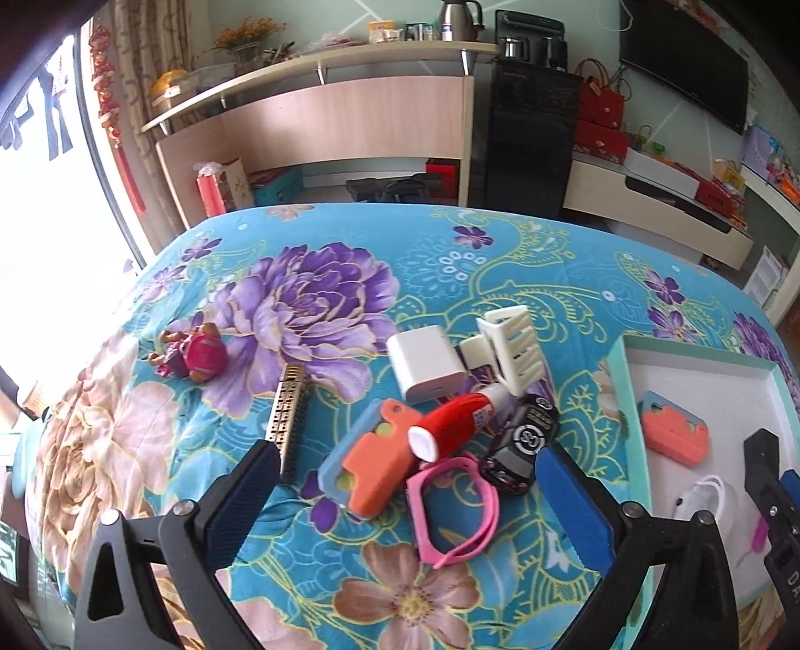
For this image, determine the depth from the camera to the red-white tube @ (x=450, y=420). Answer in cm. The red-white tube @ (x=450, y=420) sits about 15.9 centimetres away.
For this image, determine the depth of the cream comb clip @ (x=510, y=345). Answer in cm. The cream comb clip @ (x=510, y=345) sits about 17.8 centimetres away.
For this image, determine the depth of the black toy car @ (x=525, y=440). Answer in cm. The black toy car @ (x=525, y=440) sits about 14.9 centimetres away.
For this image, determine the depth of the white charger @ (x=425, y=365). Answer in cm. The white charger @ (x=425, y=365) sits about 19.4 centimetres away.
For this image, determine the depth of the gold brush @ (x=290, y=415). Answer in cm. The gold brush @ (x=290, y=415) sits about 17.7 centimetres away.
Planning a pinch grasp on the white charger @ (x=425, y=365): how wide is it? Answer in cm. I'd say 4.4 centimetres.
